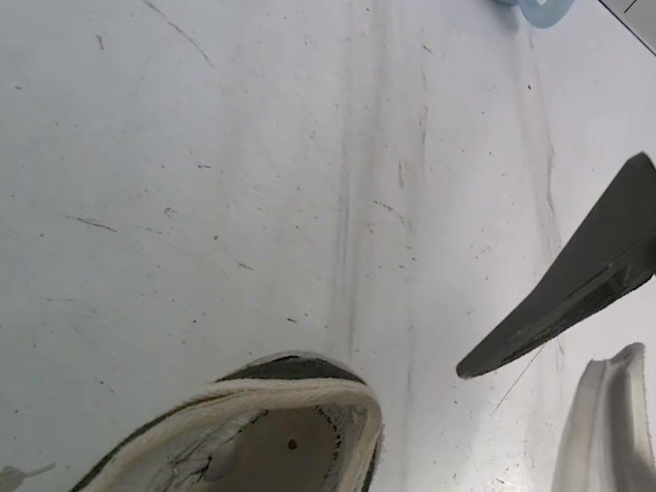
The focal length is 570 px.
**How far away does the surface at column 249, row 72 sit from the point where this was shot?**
343 mm

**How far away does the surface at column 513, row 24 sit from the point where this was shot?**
424 mm

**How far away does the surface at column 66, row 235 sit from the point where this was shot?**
288 mm

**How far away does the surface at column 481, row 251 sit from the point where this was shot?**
341 mm

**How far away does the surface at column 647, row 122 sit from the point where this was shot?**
436 mm

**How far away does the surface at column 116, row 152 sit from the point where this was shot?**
308 mm

